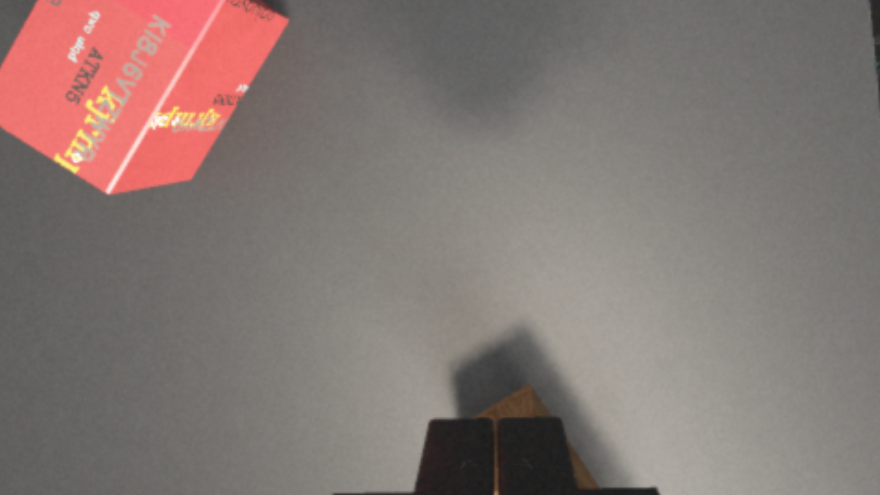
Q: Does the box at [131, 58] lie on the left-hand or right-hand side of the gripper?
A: left
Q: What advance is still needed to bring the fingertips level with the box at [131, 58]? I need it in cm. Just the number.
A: 6.3
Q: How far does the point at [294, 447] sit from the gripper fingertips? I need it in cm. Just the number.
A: 16.0
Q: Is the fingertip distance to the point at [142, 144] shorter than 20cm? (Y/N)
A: Y
